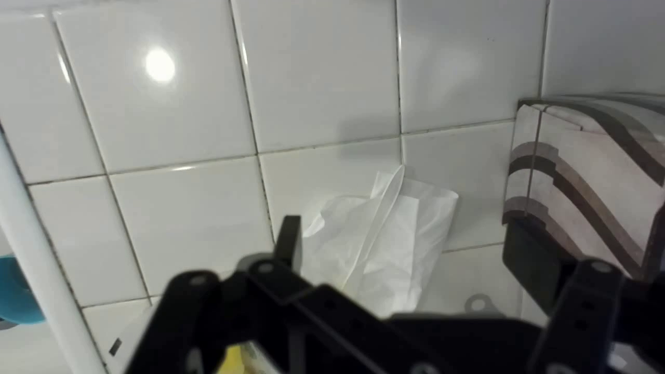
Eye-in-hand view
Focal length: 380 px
- distance from camera to the surface at x=495, y=254: 34.9 cm
- farther-by the surface at x=181, y=252 vs the surface at x=629, y=106: 7.2 cm
- Euclidean distance the surface at x=629, y=106 to the surface at x=510, y=151: 8.7 cm
- the surface at x=276, y=259 depth (from camera): 12.1 cm
- est. distance the surface at x=276, y=259 to the surface at x=88, y=199: 23.3 cm
- farther target (the surface at x=194, y=51, the surface at x=510, y=151): the surface at x=510, y=151
